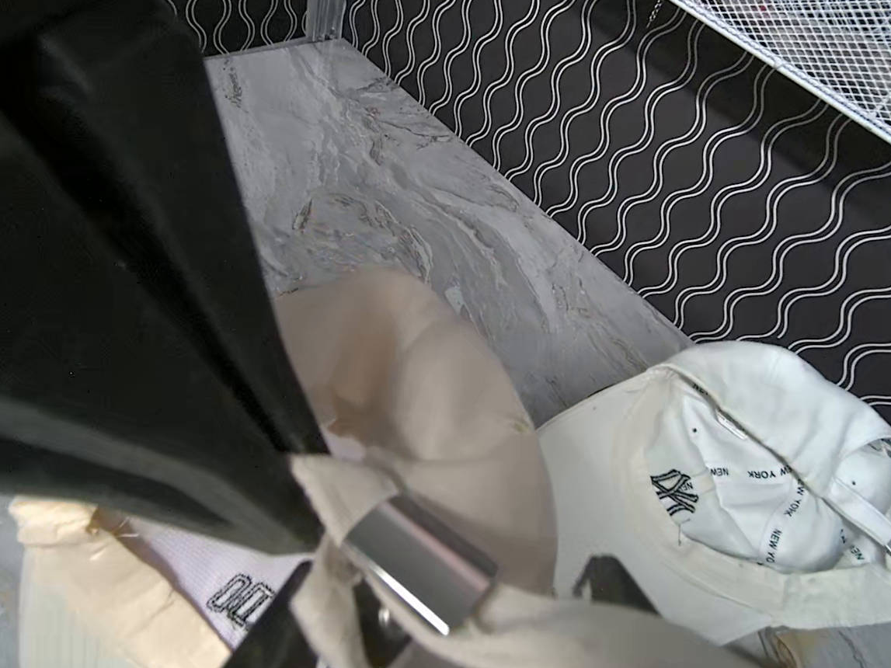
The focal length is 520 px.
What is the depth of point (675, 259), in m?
0.651
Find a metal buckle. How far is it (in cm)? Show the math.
Position in the image: (416, 564)
Edges: (368, 512), (476, 607)
Apparent size = √((476 - 368)² + (607 - 512)²) = 144 px
Real size ≈ 2.0 cm
Distance from the camera = focal length × real size / apparent size = 520 × 2.0 / 144 = 7.2 cm
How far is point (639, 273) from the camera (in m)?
0.687
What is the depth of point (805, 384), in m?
0.371
